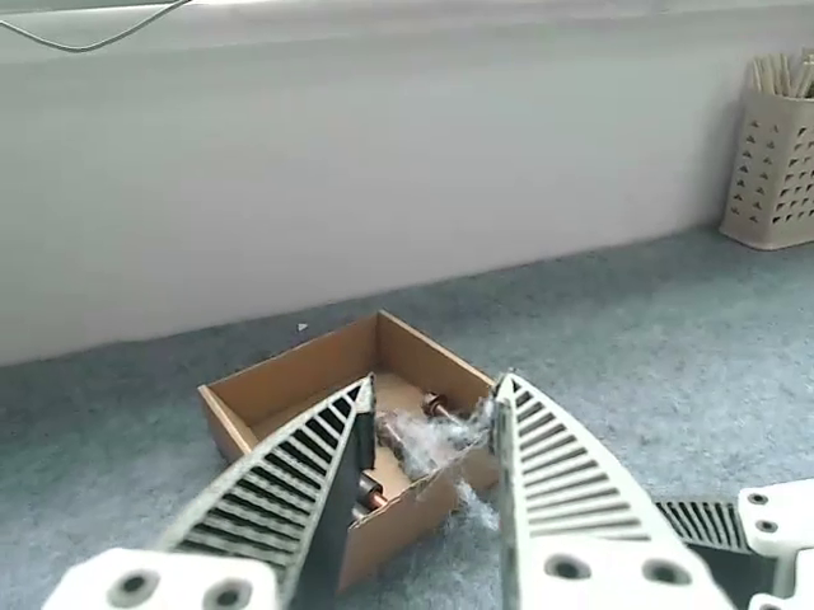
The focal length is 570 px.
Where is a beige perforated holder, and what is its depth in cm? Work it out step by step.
Location: (772, 167)
Opposite edges: (764, 250), (787, 98)
Size in the image = sqrt((787 - 764)^2 + (250 - 98)^2) = 154 px
True size: about 15.8 cm
Depth = focal length * true size / size in the image = 570 * 15.8 / 154 = 58.5 cm
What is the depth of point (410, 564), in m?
0.321
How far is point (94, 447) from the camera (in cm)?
41.0
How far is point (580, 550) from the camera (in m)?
0.077
